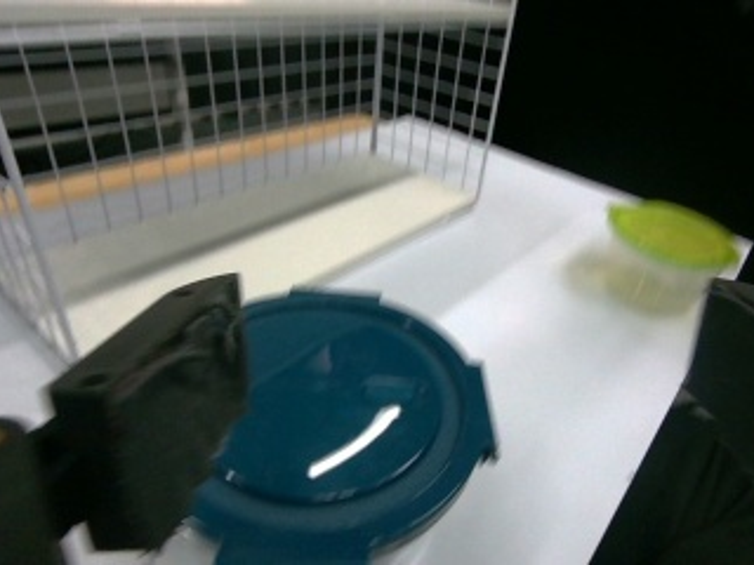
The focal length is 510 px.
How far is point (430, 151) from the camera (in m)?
0.68
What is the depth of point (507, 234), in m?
0.52
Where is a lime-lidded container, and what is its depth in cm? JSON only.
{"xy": [672, 248], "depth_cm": 41.0}
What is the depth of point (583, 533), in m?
0.26
